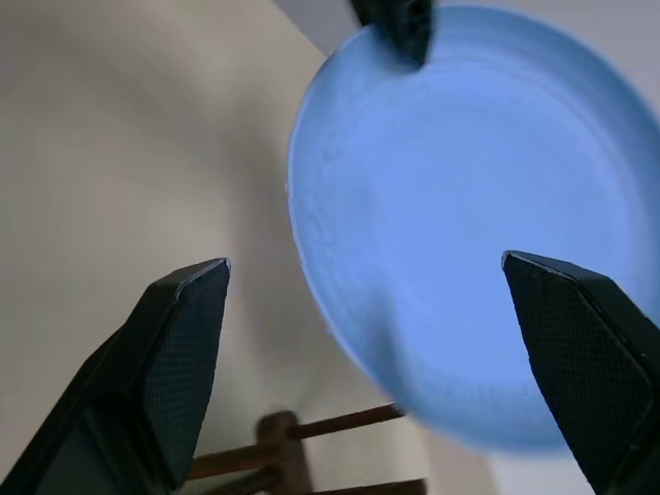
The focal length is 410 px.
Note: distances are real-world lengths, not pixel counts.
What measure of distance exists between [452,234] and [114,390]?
5.33 inches

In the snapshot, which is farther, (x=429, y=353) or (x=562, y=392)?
(x=429, y=353)

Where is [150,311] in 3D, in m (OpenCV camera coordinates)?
(-0.030, 0.011, 0.069)

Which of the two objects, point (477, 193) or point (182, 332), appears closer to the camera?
point (182, 332)

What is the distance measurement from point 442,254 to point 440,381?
4.7cm

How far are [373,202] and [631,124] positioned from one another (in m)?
0.138

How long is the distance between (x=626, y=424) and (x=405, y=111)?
0.155m

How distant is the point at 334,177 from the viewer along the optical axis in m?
0.166

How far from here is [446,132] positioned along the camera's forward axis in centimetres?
19.0

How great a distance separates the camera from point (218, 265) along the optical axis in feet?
0.311

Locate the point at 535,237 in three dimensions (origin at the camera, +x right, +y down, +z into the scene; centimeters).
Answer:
(8.8, -0.4, 16.9)

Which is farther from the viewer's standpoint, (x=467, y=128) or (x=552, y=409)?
(x=467, y=128)

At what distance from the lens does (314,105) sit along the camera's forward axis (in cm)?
16.1

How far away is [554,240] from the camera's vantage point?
0.563 feet

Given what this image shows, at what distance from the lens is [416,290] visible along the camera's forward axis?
6.23 inches

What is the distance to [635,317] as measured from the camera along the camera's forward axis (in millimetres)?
67

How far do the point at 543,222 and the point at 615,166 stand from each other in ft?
0.204

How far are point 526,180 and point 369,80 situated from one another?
88 millimetres

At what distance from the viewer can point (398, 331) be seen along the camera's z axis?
0.498 ft

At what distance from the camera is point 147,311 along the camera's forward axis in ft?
0.227

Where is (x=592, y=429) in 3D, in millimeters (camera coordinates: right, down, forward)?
(46, 31, 69)
